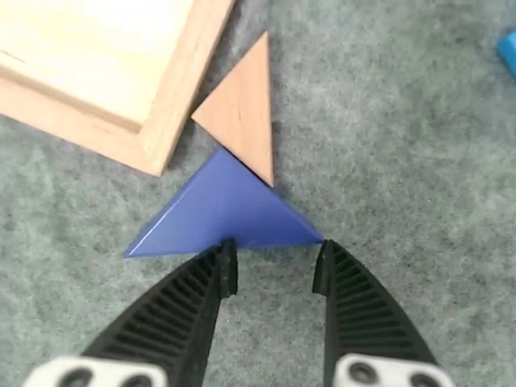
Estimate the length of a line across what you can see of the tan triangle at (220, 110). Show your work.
True size ≈ 2.3 cm
Endpoints: (194, 111), (270, 109)
Apparent size = √((270 − 194)² + (111 − 109)²) = 76 px
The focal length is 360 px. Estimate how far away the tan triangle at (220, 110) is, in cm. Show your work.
Distance from the camera = focal length × true size / apparent size = 360 × 2.3 / 76 = 10.9 cm
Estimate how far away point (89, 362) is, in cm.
7.2
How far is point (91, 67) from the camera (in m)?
0.113
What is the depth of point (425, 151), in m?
0.130
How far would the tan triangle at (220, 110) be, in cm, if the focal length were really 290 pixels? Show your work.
Distance from the camera = focal length × true size / apparent size = 290 × 2.3 / 76 = 8.8 cm
